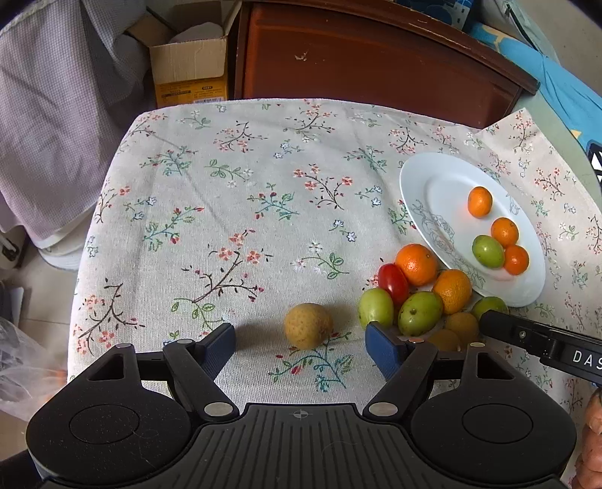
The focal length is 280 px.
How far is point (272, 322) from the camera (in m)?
0.174
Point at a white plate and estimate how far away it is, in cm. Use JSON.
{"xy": [435, 182], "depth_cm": 27.8}
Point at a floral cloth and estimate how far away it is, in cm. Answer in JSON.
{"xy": [237, 213], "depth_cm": 21.6}
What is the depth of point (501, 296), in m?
0.201
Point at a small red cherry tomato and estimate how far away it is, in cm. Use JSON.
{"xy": [391, 279], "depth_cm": 18.7}
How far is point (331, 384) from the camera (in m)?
0.158
